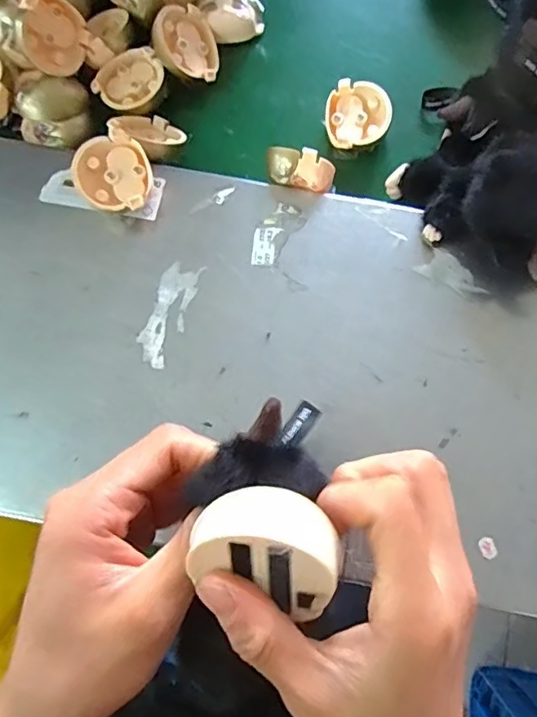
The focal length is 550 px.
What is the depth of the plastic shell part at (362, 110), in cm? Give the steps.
Opposite edges: (347, 77), (347, 151)
True span ~ 5.4 cm
Span in the image = 151 - 77 = 74 px
Distance = focal length * true span / span in the image = 550 * 5.4 / 74 = 40.1 cm
